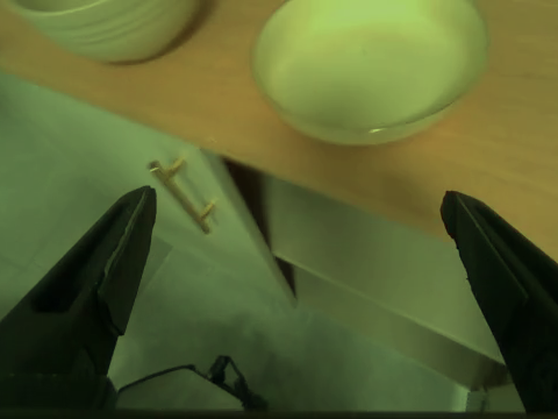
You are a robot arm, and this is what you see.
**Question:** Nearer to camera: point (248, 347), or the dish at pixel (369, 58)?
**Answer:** the dish at pixel (369, 58)

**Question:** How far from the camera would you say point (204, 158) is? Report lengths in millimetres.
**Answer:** approx. 332 millimetres

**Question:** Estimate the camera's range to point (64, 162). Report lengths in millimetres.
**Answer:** approx. 726 millimetres

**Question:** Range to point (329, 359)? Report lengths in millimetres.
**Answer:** approx. 857 millimetres

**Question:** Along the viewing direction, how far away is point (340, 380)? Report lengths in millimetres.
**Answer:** approx. 832 millimetres

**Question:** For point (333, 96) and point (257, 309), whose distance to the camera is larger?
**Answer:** point (257, 309)

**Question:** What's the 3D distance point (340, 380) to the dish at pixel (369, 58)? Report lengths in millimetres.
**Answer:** approx. 747 millimetres

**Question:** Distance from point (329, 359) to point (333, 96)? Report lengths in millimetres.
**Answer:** approx. 734 millimetres

